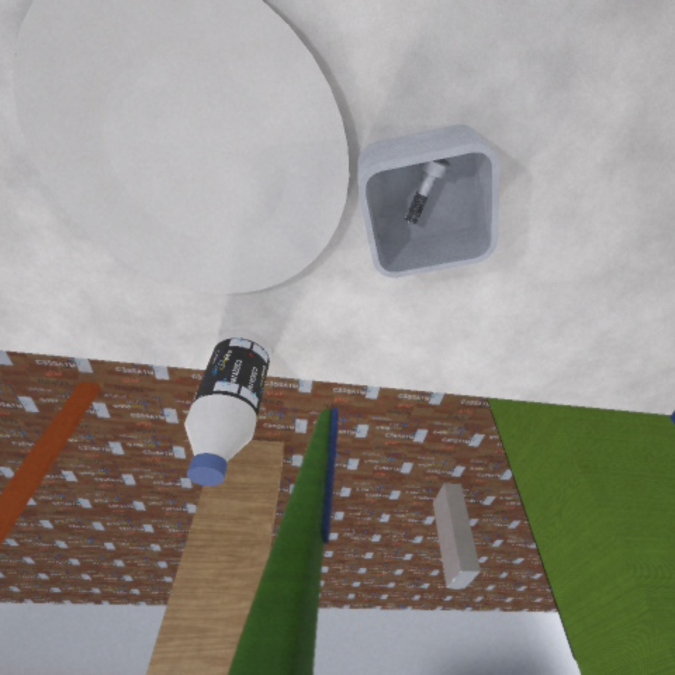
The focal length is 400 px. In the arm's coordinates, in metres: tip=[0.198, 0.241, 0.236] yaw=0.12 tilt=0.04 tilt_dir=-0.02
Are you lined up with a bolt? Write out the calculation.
Bolt: at (426, 186)
Going straight down, the gripper lands at: (412, 160)
Gap right in the image ≈ 0.017 m
Gap up in the image ≈ -0.031 m
Image right, in the arm's axes = (cos(yaw), sin(yaw)) = (cos(0.12), sin(0.12)) = (0.993, 0.120)
Image up, in the arm's axes = (-sin(yaw), cos(yaw)) = (-0.120, 0.993)
Move = gap right × image right + gap up × image up = 0.017 × (0.993, 0.120) + (-0.031) × (-0.120, 0.993) = (0.021, -0.029) m
Goal = tip + move = (0.198, 0.241) + (0.021, -0.029) = (0.219, 0.212) m
Length of the move = √(0.021² + (-0.029)²) = 0.036 m
Lined up (within 0.02 m)? 0.036 ≥ 0.02, so no
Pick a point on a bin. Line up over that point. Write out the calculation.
Bin: at (445, 214)
Going straight down, the gripper lands at: (412, 160)
Gap right in the image ≈ 0.039 m
Gap up in the image ≈ -0.063 m
Image right, in the arm's axes = (cos(yaw), sin(yaw)) = (cos(0.12), sin(0.12)) = (0.993, 0.120)
Image up, in the arm's axes = (-sin(yaw), cos(yaw)) = (-0.120, 0.993)
Move = gap right × image right + gap up × image up = 0.039 × (0.993, 0.120) + (-0.063) × (-0.120, 0.993) = (0.046, -0.058) m
Goal = tip + move = (0.198, 0.241) + (0.046, -0.058) = (0.244, 0.183) m
Length of the move = √(0.046² + (-0.058)²) = 0.074 m
Lined up before moving (within 0.02 m)? 0.074 ≥ 0.02, so no
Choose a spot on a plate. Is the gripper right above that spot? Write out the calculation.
Plate: at (184, 135)
Going straight down, the gripper lands at: (412, 160)
Gap right in the image ≈ -0.170 m
Gap up in the image ≈ 0.007 m
Image right, in the arm's axes = (cos(yaw), sin(yaw)) = (cos(0.12), sin(0.12)) = (0.993, 0.120)
Image up, in the arm's axes = (-sin(yaw), cos(yaw)) = (-0.120, 0.993)
Move = gap right × image right + gap up × image up = -0.170 × (0.993, 0.120) + 0.007 × (-0.120, 0.993) = (-0.170, -0.013) m
Goal = tip + move = (0.198, 0.241) + (-0.170, -0.013) = (0.028, 0.228) m
Length of the move = √((-0.170)² + (-0.013)²) = 0.170 m
Lined up (within 0.02 m)? 0.170 ≥ 0.02, so no
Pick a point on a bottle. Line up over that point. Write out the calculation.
Bottle: at (227, 404)
Going straight down, the gripper lands at: (412, 160)
Gap right in the image ≈ -0.164 m
Gap up in the image ≈ -0.191 m
Image right, in the arm's axes = (cos(yaw), sin(yaw)) = (cos(0.12), sin(0.12)) = (0.993, 0.120)
Image up, in the arm's axes = (-sin(yaw), cos(yaw)) = (-0.120, 0.993)
Move = gap right × image right + gap up × image up = -0.164 × (0.993, 0.120) + (-0.191) × (-0.120, 0.993) = (-0.140, -0.209) m
Goal = tip + move = (0.198, 0.241) + (-0.140, -0.209) = (0.058, 0.032) m
Length of the move = √((-0.140)² + (-0.209)²) = 0.252 m
Lined up before moving (within 0.02 m)? 0.252 ≥ 0.02, so no
